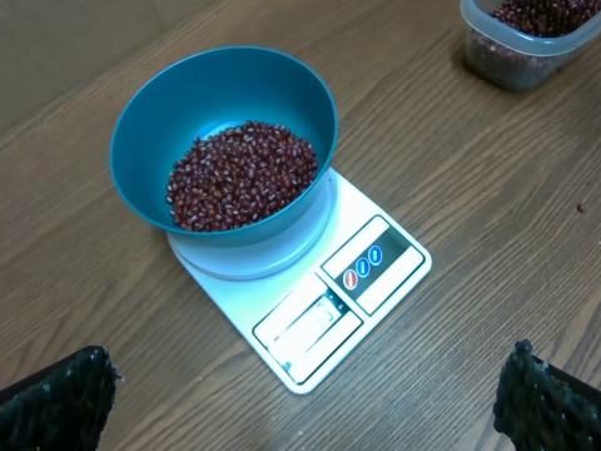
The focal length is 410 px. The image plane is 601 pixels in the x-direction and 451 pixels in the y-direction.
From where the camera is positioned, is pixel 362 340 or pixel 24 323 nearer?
pixel 362 340

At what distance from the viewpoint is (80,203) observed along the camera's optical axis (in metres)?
0.41

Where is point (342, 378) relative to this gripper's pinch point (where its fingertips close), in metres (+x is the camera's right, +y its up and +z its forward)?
(0.030, -0.083, 0.212)

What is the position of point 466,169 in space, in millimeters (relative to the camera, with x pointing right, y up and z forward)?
(155, 52, 375)

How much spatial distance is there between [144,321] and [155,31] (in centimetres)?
36.5

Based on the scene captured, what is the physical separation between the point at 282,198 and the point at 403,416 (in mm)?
183

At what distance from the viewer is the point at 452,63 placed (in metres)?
0.44

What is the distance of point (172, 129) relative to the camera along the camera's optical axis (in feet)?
1.16

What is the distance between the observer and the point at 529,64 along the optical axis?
361 mm

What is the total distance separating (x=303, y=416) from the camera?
0.30 metres

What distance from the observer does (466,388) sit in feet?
0.96

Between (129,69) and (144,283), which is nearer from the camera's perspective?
(144,283)

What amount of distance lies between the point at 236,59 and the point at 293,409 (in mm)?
279

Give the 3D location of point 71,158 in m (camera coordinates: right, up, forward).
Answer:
(-0.244, 0.072, 0.439)

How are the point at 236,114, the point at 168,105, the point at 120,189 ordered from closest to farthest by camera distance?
1. the point at 120,189
2. the point at 168,105
3. the point at 236,114

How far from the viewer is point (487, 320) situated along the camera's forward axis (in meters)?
0.31

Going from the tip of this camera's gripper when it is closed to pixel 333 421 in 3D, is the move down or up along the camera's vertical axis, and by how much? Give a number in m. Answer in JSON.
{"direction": "down", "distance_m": 0.109}

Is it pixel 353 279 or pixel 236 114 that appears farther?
pixel 236 114

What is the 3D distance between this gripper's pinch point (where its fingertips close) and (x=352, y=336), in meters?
0.22

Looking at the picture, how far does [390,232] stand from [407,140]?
0.372 ft

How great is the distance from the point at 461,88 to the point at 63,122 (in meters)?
0.44

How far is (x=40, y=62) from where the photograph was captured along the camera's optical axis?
451mm

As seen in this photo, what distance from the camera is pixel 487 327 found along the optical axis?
0.31m

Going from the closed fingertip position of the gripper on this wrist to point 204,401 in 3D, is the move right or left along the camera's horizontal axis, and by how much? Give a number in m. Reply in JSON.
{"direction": "left", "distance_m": 0.075}

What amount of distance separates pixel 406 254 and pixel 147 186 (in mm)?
214

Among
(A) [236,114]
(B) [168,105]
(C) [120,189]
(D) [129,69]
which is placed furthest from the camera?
(D) [129,69]

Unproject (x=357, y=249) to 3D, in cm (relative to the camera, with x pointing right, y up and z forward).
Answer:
(4.7, -2.0, 33.1)
